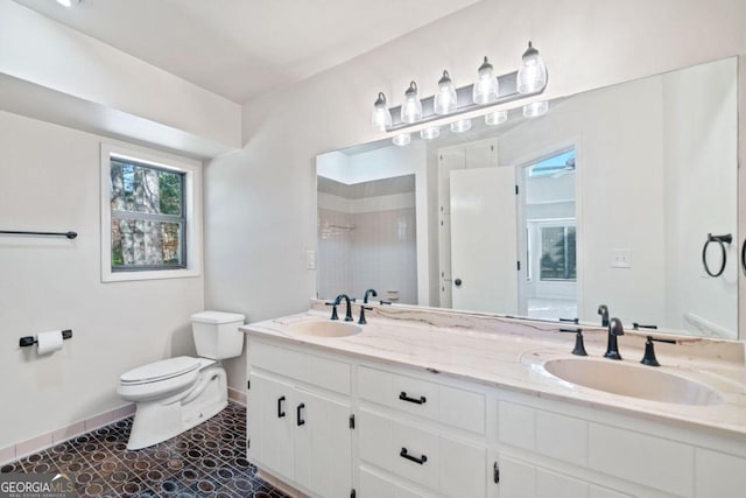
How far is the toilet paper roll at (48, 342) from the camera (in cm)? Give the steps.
Edge pixels: (36, 342), (63, 342)
Physical size ≈ 16.4 cm
Apparent size = 63 - 36 = 27 px
Focal length ≈ 330 px
Distance = focal length × physical size / apparent size = 330 × 16.4 / 27 = 200.4 cm
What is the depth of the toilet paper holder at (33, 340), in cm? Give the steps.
Edge pixels: (18, 343), (72, 334)
Physical size ≈ 33.0 cm
Apparent size = √((72 - 18)² + (343 - 334)²) = 55 px
Distance = focal length × physical size / apparent size = 330 × 33.0 / 55 = 198.0 cm
